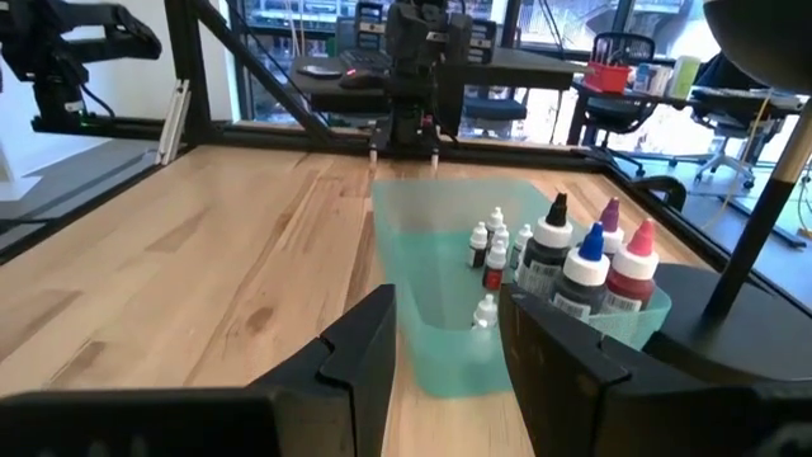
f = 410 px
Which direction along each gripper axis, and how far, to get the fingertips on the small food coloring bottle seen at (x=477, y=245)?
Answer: right: 55 mm, down: 107 mm, forward: 293 mm
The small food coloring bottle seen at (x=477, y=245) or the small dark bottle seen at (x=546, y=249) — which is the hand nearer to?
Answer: the small dark bottle
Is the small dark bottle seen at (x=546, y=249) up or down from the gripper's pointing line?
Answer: down
